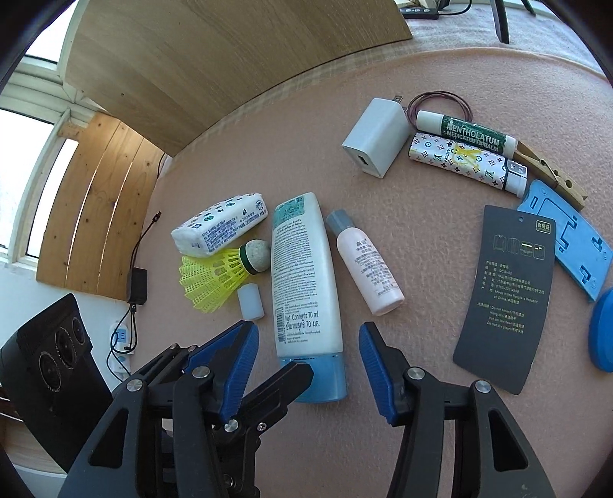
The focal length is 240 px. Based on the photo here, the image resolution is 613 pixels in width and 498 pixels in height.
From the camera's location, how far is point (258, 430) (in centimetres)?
8.8

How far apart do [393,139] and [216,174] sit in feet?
0.829

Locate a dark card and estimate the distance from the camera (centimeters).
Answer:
(506, 291), 9.4 centimeters

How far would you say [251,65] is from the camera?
239mm

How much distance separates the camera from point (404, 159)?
0.146m

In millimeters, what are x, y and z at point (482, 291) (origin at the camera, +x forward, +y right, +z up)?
(104, 97, -14)

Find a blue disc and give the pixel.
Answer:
[602,330]

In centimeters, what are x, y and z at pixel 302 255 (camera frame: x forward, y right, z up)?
(15.0, -0.3, 0.7)

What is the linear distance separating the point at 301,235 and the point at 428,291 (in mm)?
88

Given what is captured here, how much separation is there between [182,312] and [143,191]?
42.0 cm

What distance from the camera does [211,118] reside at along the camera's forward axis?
348mm

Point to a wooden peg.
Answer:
[552,172]

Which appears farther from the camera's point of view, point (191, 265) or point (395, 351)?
point (191, 265)

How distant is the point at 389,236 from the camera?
144mm

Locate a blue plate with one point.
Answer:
(567, 245)

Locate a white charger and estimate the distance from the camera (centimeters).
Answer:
(377, 136), 12.5 centimeters

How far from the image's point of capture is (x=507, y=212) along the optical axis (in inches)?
3.84

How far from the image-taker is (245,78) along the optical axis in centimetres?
26.2

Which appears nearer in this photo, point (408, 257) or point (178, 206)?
point (408, 257)

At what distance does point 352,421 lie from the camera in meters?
0.131

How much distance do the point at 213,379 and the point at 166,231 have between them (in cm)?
38.5

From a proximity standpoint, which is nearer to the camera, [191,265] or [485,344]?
[485,344]

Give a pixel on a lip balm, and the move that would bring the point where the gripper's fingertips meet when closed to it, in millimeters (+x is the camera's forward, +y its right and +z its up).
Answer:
(466, 132), offset (-22, 100, 121)
